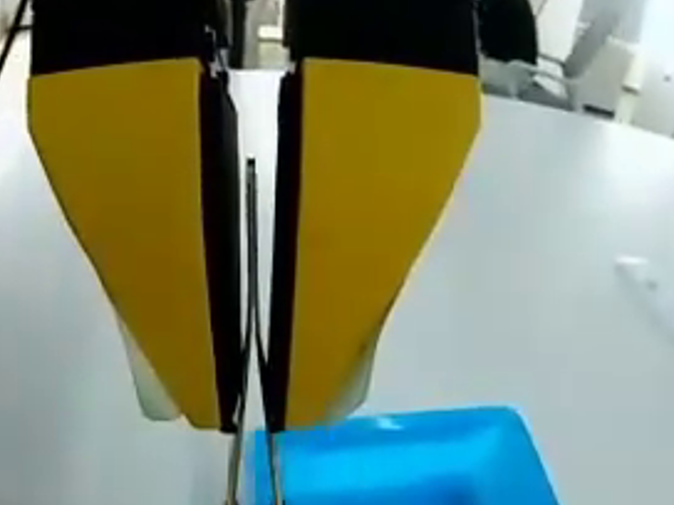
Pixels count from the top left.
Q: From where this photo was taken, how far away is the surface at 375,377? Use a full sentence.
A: In this image, the depth of the surface at 375,377 is roughly 29.4 centimetres.
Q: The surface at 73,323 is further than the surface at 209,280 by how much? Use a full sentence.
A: Along the optical axis, the surface at 73,323 lies beyond the surface at 209,280 by 22.6 centimetres.
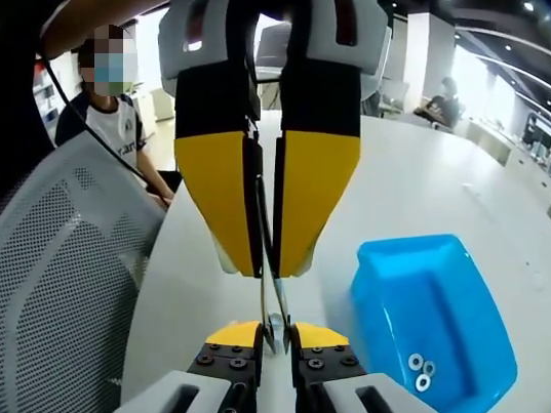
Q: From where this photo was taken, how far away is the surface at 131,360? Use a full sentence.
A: In this image, the depth of the surface at 131,360 is roughly 11.8 centimetres.
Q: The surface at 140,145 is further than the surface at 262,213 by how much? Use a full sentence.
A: Along the optical axis, the surface at 140,145 lies beyond the surface at 262,213 by 66.8 centimetres.
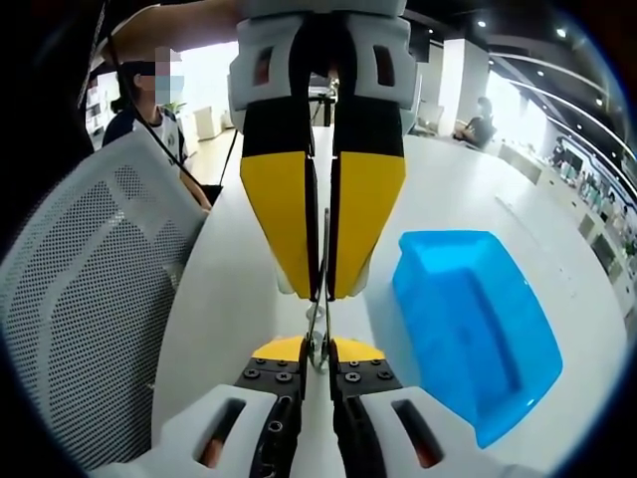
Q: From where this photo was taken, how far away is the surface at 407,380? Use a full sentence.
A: In this image, the depth of the surface at 407,380 is roughly 12.1 centimetres.
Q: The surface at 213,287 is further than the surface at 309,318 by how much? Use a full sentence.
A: Along the optical axis, the surface at 213,287 lies beyond the surface at 309,318 by 2.9 centimetres.
